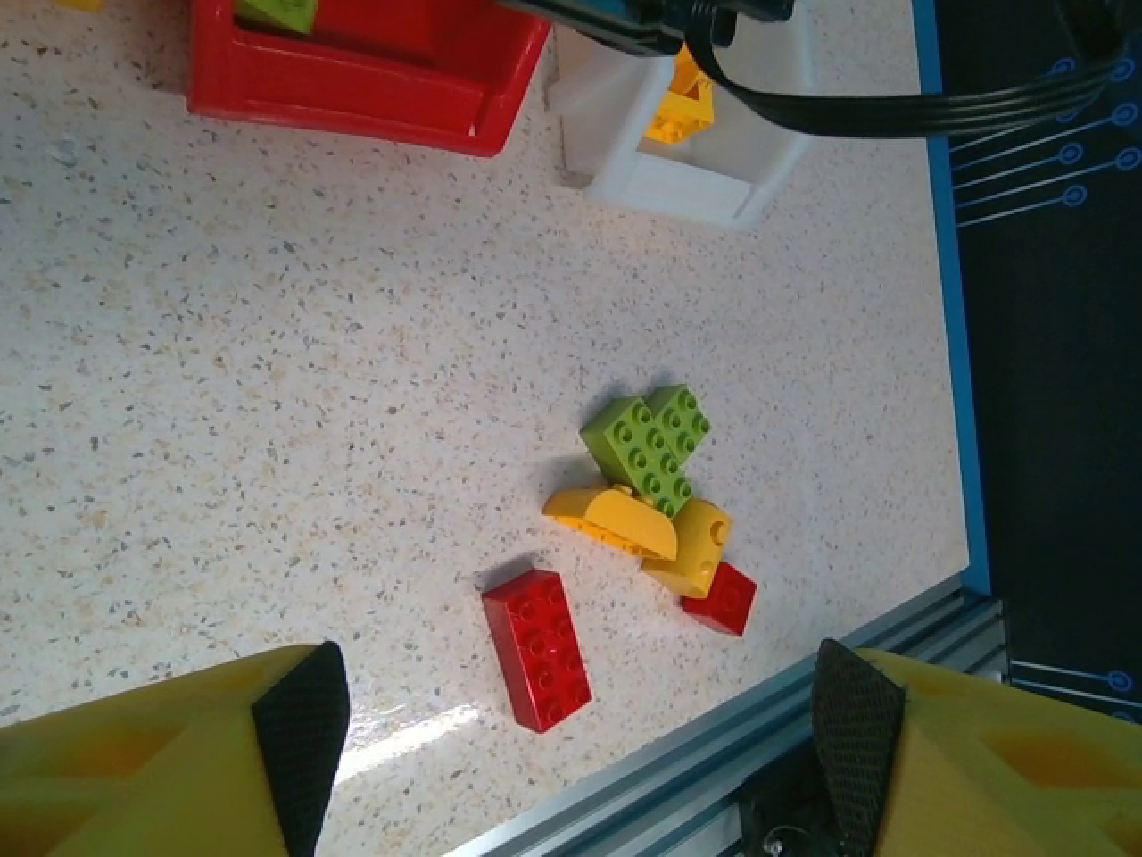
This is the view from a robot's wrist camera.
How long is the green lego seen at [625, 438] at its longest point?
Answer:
about 0.063 metres
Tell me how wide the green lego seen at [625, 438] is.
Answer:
about 0.035 metres
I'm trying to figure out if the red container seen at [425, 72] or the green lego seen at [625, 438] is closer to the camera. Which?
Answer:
the red container
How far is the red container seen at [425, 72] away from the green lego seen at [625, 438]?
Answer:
about 0.181 metres
